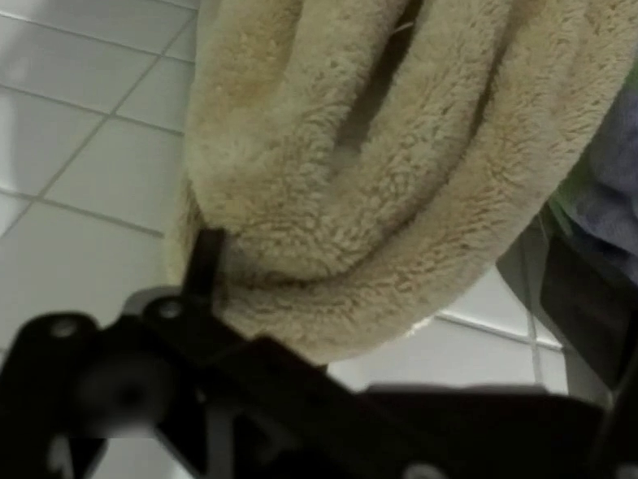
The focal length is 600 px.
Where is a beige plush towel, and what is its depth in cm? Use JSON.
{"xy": [384, 143], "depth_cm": 16.9}
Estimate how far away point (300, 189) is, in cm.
15.9
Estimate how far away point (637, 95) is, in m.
0.228
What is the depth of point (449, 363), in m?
0.240
